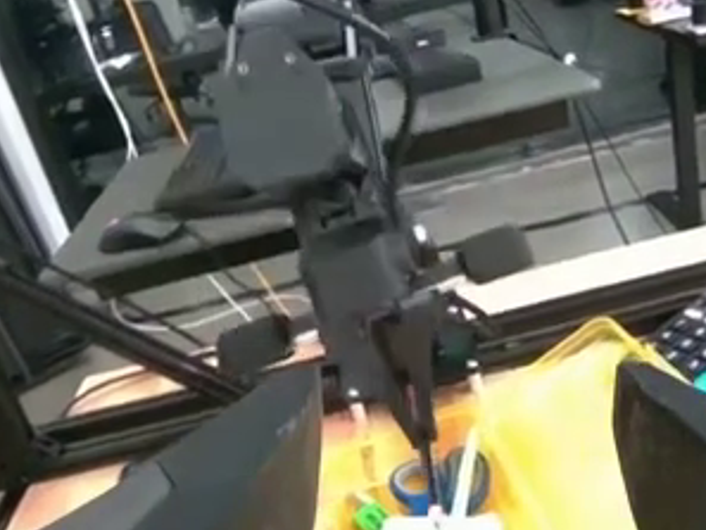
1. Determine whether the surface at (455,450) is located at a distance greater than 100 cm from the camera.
No.
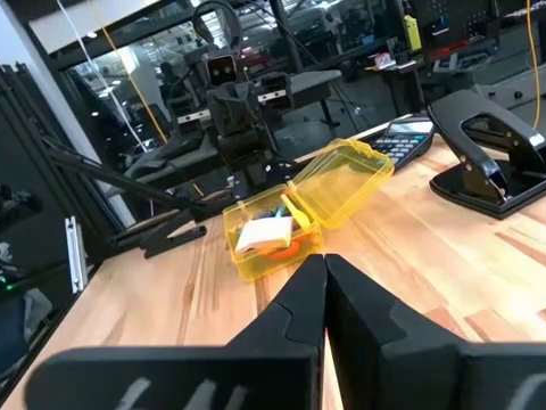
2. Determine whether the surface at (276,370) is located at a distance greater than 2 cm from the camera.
Yes.
